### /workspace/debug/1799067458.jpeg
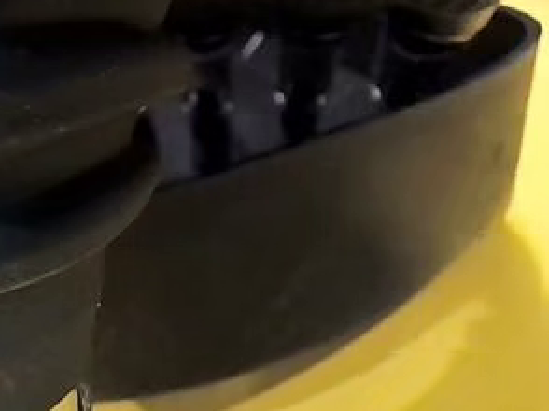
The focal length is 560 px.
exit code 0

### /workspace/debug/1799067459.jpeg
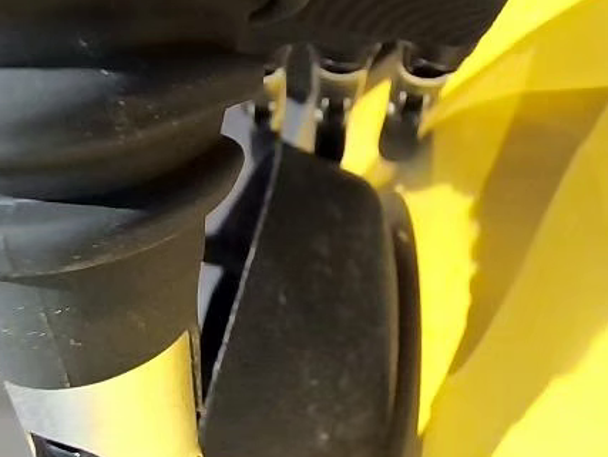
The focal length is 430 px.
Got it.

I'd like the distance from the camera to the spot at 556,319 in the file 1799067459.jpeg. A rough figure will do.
176 millimeters.
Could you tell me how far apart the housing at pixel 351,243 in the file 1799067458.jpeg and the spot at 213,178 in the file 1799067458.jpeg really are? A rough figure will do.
34 millimeters.
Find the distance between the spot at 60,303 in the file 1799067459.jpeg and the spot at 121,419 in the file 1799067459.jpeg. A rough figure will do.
27 millimeters.
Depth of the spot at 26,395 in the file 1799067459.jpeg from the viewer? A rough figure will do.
76 millimeters.
